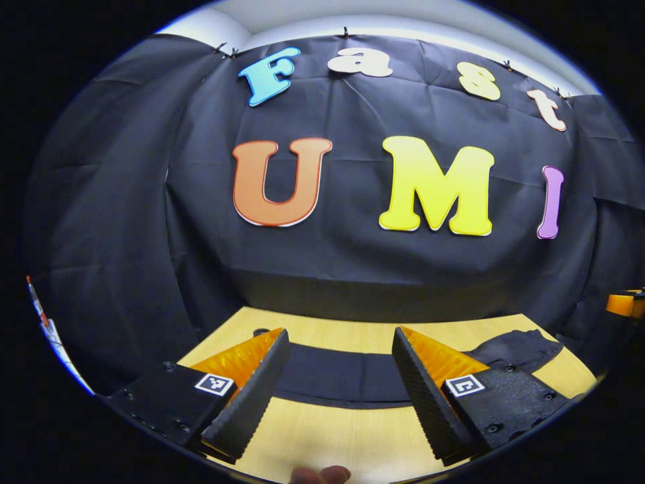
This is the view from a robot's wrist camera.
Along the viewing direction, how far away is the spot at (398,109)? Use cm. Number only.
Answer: 49
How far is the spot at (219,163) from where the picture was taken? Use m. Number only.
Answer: 0.64
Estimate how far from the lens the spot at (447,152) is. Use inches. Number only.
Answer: 19
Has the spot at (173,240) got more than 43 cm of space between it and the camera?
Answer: yes
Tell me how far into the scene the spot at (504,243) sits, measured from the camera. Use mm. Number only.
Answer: 487
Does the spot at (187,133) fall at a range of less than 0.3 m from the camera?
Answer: no
